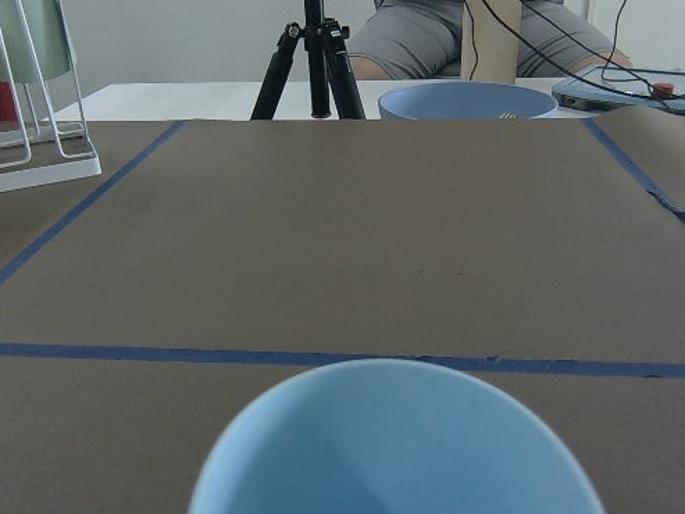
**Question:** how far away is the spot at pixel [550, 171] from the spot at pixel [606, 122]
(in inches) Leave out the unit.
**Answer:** 5.8

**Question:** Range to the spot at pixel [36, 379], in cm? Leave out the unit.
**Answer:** 28.2

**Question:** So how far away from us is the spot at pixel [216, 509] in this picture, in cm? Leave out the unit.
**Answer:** 16.5

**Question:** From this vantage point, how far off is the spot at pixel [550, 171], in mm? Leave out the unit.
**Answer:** 494

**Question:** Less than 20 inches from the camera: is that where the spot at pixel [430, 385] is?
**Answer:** Yes.

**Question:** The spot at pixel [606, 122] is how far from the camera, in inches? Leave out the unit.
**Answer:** 23.6

